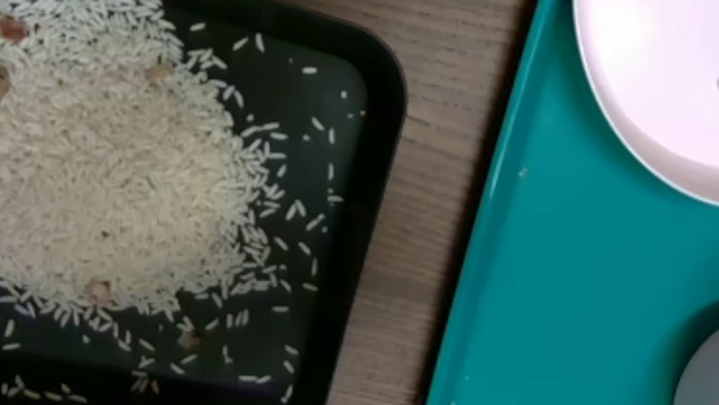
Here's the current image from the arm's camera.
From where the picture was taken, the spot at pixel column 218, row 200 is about 26.3 centimeters away.
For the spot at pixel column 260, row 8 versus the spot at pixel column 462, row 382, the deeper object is the spot at pixel column 462, row 382.
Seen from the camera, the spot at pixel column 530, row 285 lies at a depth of 27.7 centimeters.
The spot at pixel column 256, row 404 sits 28.0 centimeters from the camera.
